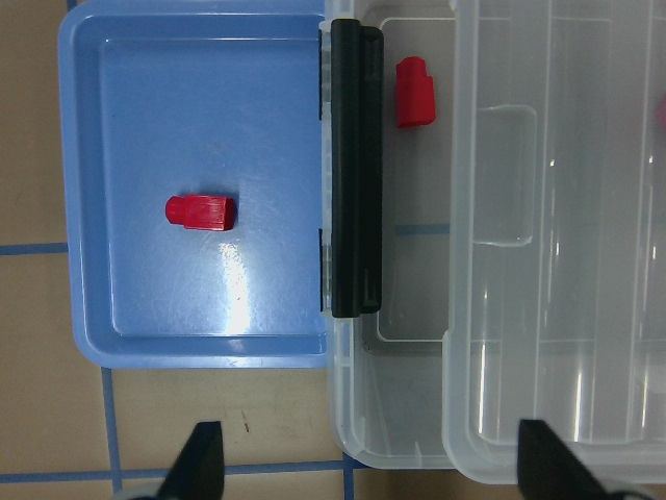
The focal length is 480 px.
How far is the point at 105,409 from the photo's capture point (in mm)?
485

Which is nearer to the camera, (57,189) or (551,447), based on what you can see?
(551,447)

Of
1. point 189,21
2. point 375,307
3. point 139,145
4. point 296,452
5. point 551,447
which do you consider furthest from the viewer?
point 296,452

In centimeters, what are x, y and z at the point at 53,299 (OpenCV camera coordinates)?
(-28.0, 4.9, 47.5)

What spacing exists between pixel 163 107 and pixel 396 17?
0.769 ft

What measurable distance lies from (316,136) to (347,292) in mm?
209

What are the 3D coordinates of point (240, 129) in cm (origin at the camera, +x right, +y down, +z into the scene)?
(-9.2, -11.4, 45.8)

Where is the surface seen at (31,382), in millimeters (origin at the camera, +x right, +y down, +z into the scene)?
(-308, 134, 483)

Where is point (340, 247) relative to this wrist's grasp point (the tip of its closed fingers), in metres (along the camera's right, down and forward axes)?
(-0.010, -0.060, 0.138)

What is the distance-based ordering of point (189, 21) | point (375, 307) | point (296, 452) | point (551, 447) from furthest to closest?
point (296, 452) → point (189, 21) → point (375, 307) → point (551, 447)

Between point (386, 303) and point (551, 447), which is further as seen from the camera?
point (386, 303)

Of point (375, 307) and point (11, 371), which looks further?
point (11, 371)

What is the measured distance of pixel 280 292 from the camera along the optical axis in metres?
0.47

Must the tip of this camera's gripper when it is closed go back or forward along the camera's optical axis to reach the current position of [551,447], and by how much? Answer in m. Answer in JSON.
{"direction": "back", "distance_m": 0.035}

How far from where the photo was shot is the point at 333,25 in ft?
0.93

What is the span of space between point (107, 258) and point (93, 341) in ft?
0.26

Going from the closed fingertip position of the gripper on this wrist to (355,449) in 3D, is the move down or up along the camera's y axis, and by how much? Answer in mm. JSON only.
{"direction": "down", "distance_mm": 71}

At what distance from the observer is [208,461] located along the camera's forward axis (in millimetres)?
129

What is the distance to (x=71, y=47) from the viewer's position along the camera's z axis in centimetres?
42.7

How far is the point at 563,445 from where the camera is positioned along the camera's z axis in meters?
0.13

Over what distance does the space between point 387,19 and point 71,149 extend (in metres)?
0.31

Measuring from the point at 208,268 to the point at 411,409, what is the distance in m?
0.23

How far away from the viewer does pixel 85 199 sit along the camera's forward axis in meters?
0.44

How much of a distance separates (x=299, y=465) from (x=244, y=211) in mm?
262

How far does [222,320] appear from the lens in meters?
0.47

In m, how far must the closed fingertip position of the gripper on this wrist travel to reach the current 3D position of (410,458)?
0.17

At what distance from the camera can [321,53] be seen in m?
0.30
